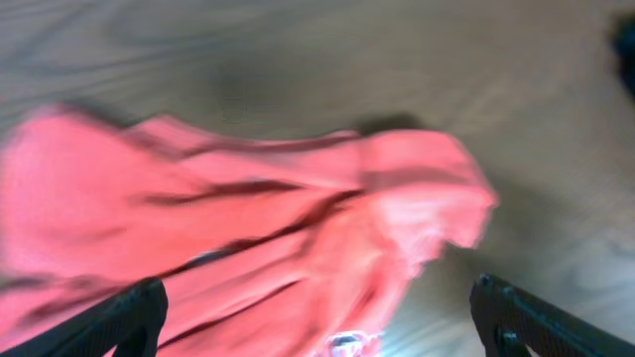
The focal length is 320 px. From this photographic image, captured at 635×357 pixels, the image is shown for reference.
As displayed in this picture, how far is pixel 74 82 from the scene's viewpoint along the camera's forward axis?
0.309 metres

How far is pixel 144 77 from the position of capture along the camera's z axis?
1.046 ft

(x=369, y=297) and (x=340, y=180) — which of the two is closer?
(x=369, y=297)

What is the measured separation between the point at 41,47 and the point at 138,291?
356mm

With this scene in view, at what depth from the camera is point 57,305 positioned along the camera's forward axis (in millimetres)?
278

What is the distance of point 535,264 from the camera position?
34.4 cm

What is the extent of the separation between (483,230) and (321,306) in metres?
0.190

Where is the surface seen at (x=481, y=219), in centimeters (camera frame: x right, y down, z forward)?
(17.3, 4.4, 34.4)

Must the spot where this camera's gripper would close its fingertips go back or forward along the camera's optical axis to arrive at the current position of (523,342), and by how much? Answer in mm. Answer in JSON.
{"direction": "back", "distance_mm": 20}

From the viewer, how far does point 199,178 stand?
1.020 feet

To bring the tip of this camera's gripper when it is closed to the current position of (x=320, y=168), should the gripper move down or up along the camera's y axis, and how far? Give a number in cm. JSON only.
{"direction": "up", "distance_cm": 4.4}

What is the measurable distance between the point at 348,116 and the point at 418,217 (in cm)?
12.6

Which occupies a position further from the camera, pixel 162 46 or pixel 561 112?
pixel 561 112

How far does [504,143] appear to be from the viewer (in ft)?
1.190

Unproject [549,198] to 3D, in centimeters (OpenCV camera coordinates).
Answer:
(25.8, 2.3, 35.9)

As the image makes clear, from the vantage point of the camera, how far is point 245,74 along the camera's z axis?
334 millimetres

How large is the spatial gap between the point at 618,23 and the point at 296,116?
1.437 feet

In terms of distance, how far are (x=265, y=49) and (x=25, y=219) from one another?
27.5 cm

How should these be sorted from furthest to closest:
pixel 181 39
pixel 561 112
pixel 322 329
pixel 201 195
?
pixel 561 112
pixel 181 39
pixel 201 195
pixel 322 329

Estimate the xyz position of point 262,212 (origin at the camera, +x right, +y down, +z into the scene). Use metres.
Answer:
(-0.056, 0.033, 0.314)

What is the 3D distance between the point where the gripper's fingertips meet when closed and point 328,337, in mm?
214

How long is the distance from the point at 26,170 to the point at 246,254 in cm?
21.5

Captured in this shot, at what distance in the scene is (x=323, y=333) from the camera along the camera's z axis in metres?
0.282

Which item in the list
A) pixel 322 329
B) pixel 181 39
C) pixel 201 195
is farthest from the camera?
pixel 181 39

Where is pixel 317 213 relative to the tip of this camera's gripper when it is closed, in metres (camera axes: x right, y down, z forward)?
(-0.001, 0.001, 0.222)

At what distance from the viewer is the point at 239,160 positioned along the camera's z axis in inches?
12.57

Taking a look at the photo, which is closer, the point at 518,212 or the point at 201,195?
the point at 201,195
